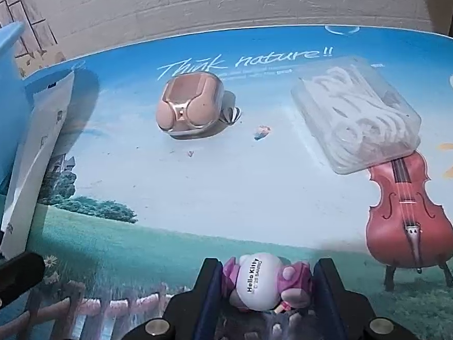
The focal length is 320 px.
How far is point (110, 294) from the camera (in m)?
0.13
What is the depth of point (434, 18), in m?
0.63
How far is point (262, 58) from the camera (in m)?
0.25
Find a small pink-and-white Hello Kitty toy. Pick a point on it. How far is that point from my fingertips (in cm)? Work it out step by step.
Where the fingertips would meet: at (269, 270), depth ≈ 12.9 cm
Small pink-and-white Hello Kitty toy: at (261, 282), depth ≈ 11.0 cm
Ahead = object depth - fingertip depth = 11.0 - 12.9 = -1.9 cm
Right of the fingertips ≈ -0.3 cm
Down from the fingertips ≈ -0.1 cm
Straight-line distance = √(ahead² + right² + down²) = √((-1.9)² + (-0.3)² + (-0.1)²) = 1.9 cm
